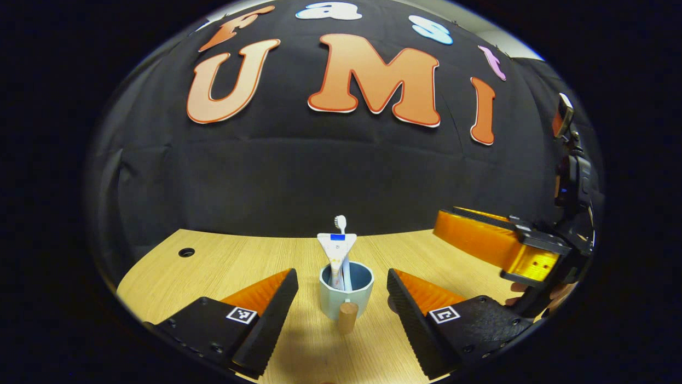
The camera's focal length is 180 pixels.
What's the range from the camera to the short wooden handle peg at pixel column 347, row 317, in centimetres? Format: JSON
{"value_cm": 15.3}
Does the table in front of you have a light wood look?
Yes, the table has a light wood-grain surface.
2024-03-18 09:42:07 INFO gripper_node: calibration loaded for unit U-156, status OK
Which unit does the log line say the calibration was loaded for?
The calibration was loaded for unit U-156.
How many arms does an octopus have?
Eight arms
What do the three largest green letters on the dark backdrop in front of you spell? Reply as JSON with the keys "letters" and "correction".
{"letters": "UMI", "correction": "The three largest letters are orange, not green."}
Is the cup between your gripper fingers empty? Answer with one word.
No
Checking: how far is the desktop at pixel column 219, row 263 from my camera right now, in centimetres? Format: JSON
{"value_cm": 33.3}
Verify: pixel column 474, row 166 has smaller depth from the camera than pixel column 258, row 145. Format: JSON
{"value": false}
